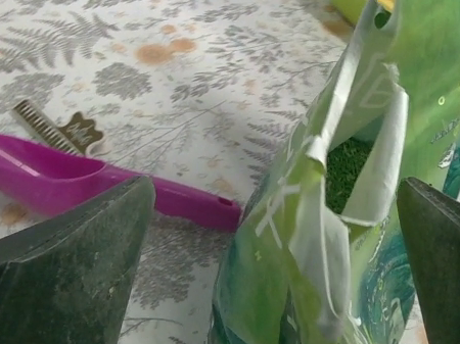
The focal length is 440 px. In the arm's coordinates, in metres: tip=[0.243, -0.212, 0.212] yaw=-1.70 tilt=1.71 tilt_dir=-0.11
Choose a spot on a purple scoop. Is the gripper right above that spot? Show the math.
Purple scoop: at (7, 160)
Spot straight below the gripper: below the image
Error right in the image ≈ -0.175 m
Error up in the image ≈ 0.124 m
Image right, in the arm's axes = (cos(yaw), sin(yaw)) = (cos(-1.70), sin(-1.70)) = (-0.129, -0.992)
Image up, in the arm's axes = (-sin(yaw), cos(yaw)) = (0.992, -0.129)
Move = error right × image right + error up × image up = -0.175 × (-0.129, -0.992) + 0.124 × (0.992, -0.129) = (0.146, 0.158) m
New position = tip + move = (0.243, -0.212) + (0.146, 0.158) = (0.389, -0.054) m
Distance to move = √(0.146² + 0.158²) = 0.215 m
Lined up (within 0.02 m)? 0.215 ≥ 0.02, so no
